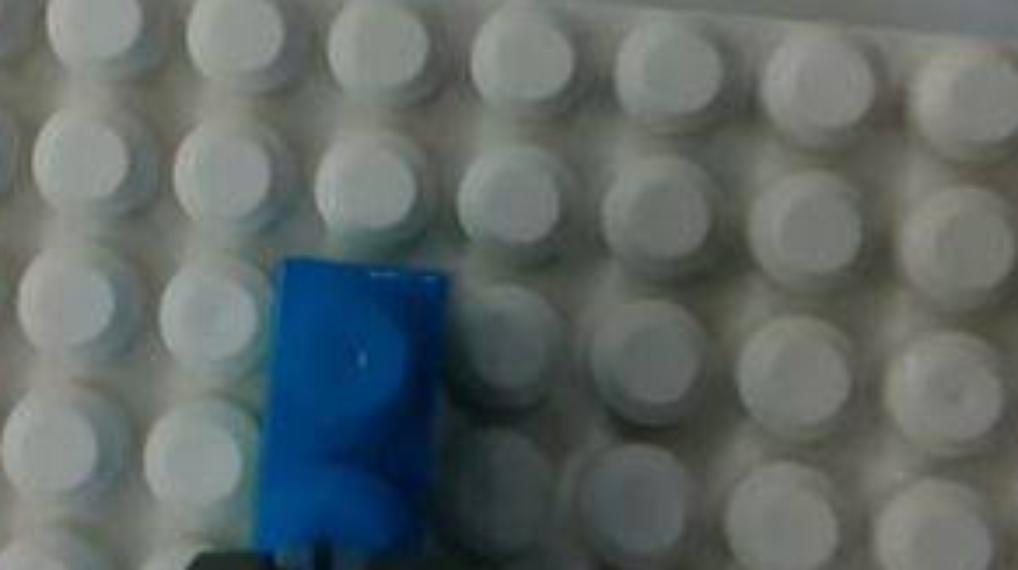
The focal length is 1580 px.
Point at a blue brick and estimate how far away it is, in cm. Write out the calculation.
Pixel: (355, 309)
Edge pixels: (268, 403), (431, 418)
Apparent size = √((431 − 268)² + (418 − 403)²) = 164 px
Actual size ≈ 3.0 cm
Depth = focal length × actual size / apparent size = 1580 × 3.0 / 164 = 28.9 cm
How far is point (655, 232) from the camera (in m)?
0.342
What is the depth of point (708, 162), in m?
0.348
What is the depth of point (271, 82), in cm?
35.1
